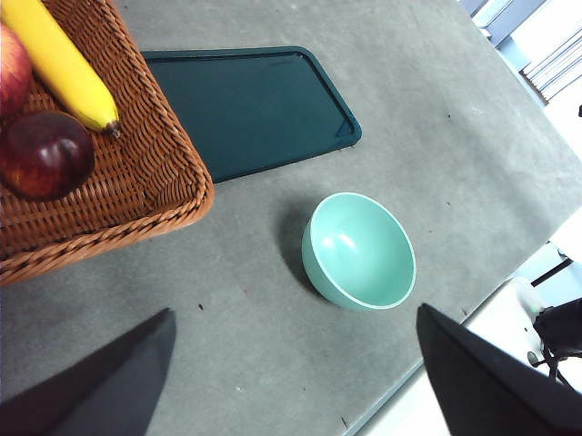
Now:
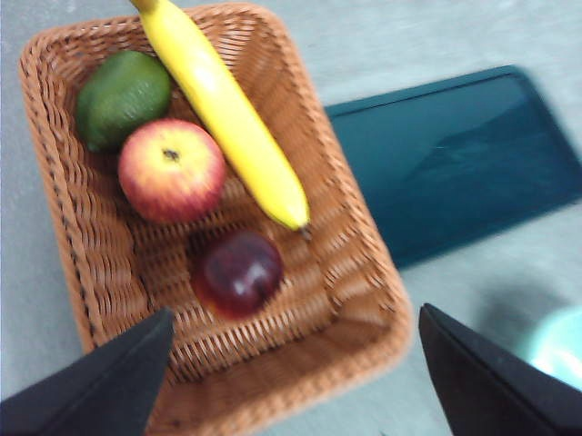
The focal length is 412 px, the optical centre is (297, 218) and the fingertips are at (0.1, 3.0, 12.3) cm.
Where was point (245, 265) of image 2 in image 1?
[52, 132]
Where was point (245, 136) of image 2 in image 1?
[53, 46]
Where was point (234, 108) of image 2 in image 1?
[39, 20]
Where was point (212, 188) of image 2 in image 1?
[14, 71]
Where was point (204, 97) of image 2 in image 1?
[10, 8]
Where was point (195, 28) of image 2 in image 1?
out of view
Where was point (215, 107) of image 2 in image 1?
[22, 19]
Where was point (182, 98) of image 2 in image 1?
out of view
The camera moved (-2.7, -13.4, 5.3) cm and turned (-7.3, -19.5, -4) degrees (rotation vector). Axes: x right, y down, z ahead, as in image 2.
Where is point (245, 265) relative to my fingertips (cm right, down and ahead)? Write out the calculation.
Same point in image 1: (52, 132)
Lens distortion: small
With the camera's turn undone = (52, 132) rotated by (7.3, 19.5, 4) degrees = (218, 79)
Disparity in y = 79 - 265 = -186 px
Pixels from centre = 79 - 218 = -139 px
Depth = (focal length * move down - pixels from centre * move ahead) / disparity = (412 * (-13.4) - (-139) * 5.3) / (-186) = (-5520.8 - (-736.7)) / (-186) = -4784.1 / (-186) = 25.7 cm
Right of the camera = (x - centre x) * depth / focal length = (245 - 297) * 25.7 / 412 = -3.2 cm
Down from the camera = (y - centre y) * depth / focal length = (265 - 218) * 25.7 / 412 = 2.9 cm
From the fingertips = (right, down, depth) - fingertips = (-3.2, 2.9, 25.7) - (0.1, 3.0, 12.3) = (-3.3, -0.1, 13.4) cm
Between the fingers? no
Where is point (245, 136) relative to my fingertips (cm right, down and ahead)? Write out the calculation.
Same point in image 1: (53, 46)
Lens distortion: small
With the camera's turn undone = (53, 46) rotated by (7.3, 19.5, 4) degrees = (220, -4)
Disparity in y = -4 - 136 = -140 px
Pixels from centre = -4 - 218 = -222 px
Depth = (focal length * move down - pixels from centre * move ahead) / disparity = (412 * (-13.4) - (-222) * 5.3) / (-140) = (-5520.8 - (-1176.6)) / (-140) = -4344.2 / (-140) = 31.0 cm
Right of the camera = (x - centre x) * depth / focal length = (245 - 297) * 31.0 / 412 = -3.9 cm
Down from the camera = (y - centre y) * depth / focal length = (136 - 218) * 31.0 / 412 = -6.2 cm
From the fingertips = (right, down, depth) - fingertips = (-3.9, -6.2, 31.0) - (0.1, 3.0, 12.3) = (-4.0, -9.2, 18.7) cm
Between the fingers? no
